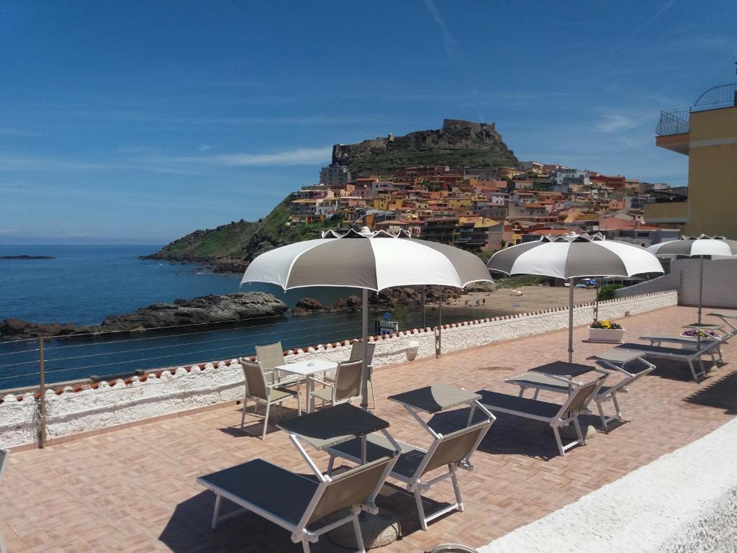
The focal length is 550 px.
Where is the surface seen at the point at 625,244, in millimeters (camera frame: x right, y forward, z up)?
(3325, 7109, 415)

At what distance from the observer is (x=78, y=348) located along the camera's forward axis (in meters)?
37.3

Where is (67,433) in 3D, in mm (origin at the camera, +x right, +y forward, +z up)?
(-3112, 5668, -1625)

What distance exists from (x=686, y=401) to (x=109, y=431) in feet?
23.3

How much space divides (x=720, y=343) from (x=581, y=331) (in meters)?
4.65

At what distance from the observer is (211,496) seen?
4.36 metres

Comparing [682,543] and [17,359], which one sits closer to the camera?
[682,543]

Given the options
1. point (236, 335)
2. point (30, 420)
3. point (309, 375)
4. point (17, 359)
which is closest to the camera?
point (30, 420)

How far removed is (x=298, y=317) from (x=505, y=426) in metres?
42.1

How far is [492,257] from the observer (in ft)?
24.9

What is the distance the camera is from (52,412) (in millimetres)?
5559

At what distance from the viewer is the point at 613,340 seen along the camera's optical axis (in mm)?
12195

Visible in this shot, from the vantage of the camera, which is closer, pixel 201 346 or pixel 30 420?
pixel 30 420

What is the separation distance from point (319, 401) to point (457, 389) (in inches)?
107

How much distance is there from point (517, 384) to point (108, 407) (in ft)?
15.3

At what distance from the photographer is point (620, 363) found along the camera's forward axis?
9.12 metres

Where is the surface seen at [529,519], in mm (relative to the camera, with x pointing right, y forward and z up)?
(1168, 3982, -1763)

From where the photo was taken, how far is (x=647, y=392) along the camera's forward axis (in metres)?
7.70

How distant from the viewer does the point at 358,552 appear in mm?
3426

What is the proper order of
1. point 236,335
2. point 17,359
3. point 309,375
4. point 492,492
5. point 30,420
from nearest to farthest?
point 492,492 → point 30,420 → point 309,375 → point 17,359 → point 236,335

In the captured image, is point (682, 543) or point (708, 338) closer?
point (682, 543)

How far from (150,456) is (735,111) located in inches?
1131

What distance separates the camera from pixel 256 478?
377cm
